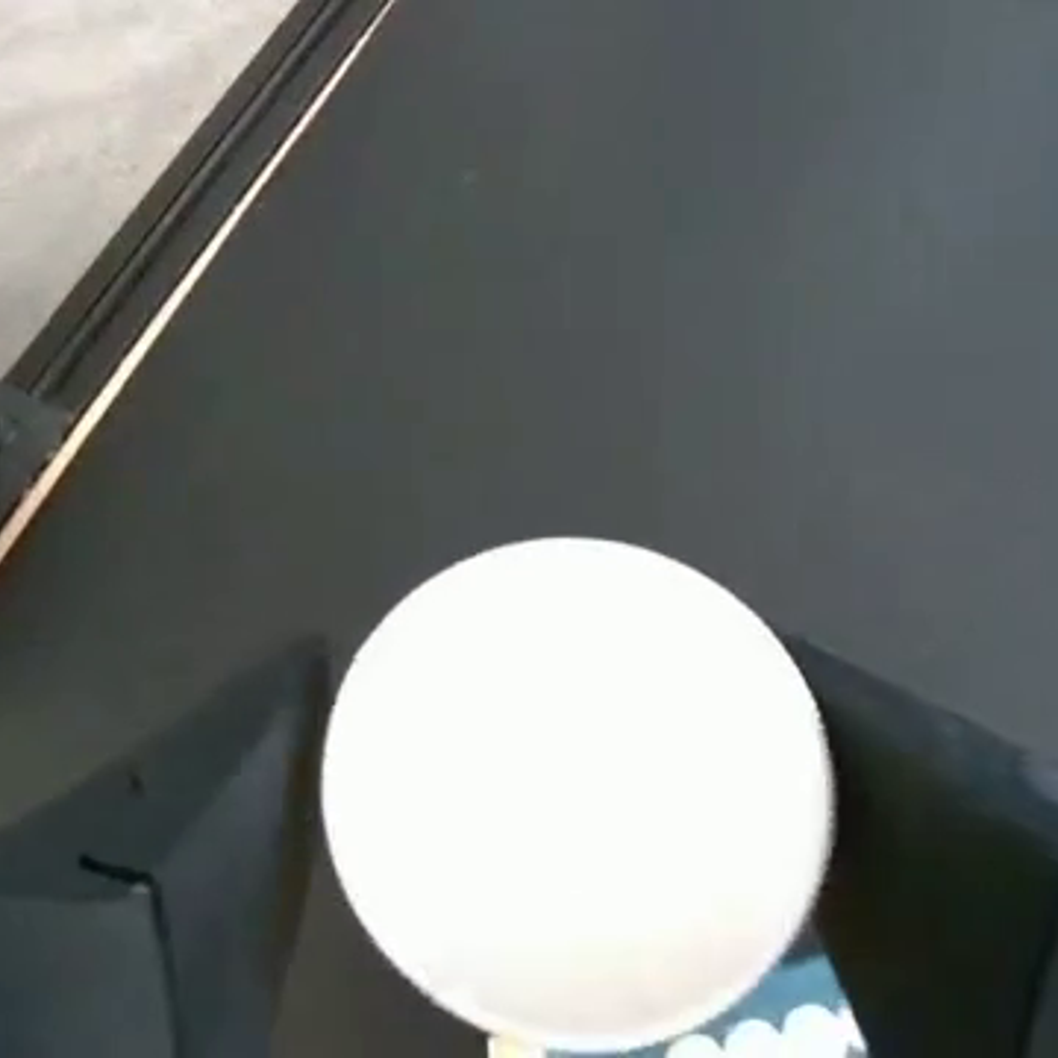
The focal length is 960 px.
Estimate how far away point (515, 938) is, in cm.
7.8
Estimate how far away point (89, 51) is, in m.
1.34
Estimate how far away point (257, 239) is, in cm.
19.7
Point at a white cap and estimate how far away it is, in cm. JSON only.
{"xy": [577, 797], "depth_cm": 8.1}
